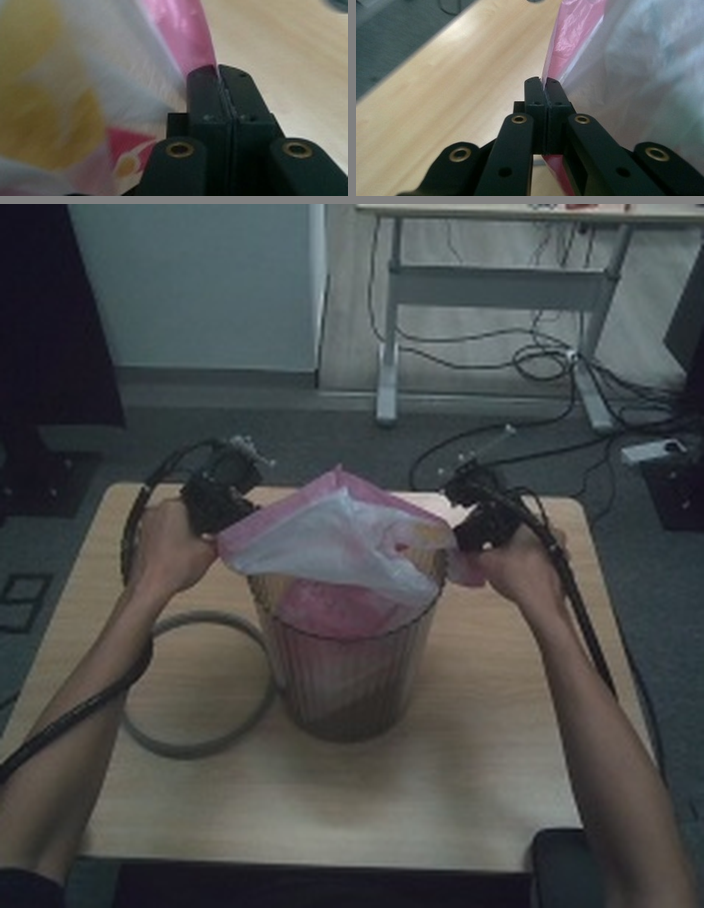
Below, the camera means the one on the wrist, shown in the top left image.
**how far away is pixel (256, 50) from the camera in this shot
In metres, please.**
roughly 0.302 m

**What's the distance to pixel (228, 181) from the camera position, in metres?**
roughly 0.083 m

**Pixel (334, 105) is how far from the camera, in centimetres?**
roughly 29.2 cm

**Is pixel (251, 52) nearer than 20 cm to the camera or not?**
no

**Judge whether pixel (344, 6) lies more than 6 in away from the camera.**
yes

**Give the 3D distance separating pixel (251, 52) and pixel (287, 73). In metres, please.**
roughly 0.036 m

